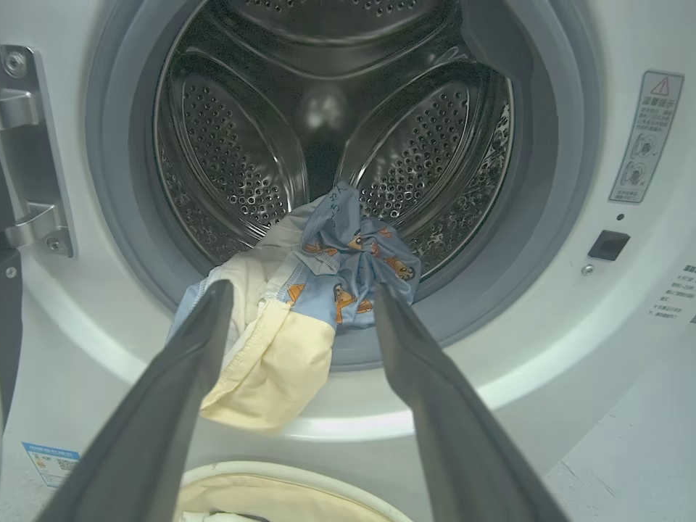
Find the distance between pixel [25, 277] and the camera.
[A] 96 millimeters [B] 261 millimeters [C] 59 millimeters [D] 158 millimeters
B
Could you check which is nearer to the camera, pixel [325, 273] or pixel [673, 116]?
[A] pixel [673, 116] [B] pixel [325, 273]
A
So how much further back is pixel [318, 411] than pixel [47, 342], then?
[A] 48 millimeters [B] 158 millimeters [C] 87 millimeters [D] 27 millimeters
C
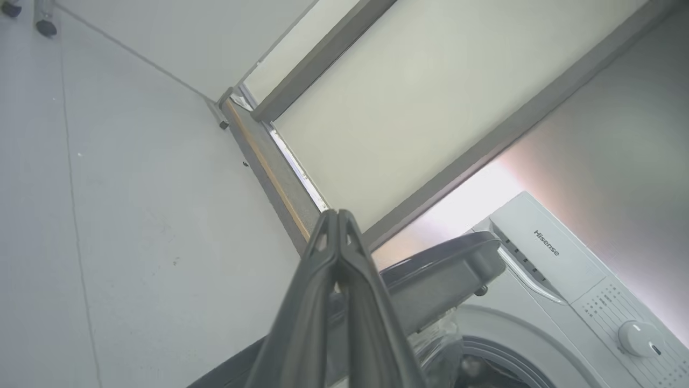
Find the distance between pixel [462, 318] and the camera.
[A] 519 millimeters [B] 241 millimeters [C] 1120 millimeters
A
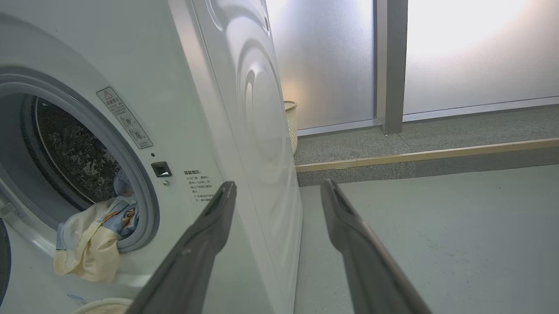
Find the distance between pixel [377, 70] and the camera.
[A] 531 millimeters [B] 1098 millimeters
B
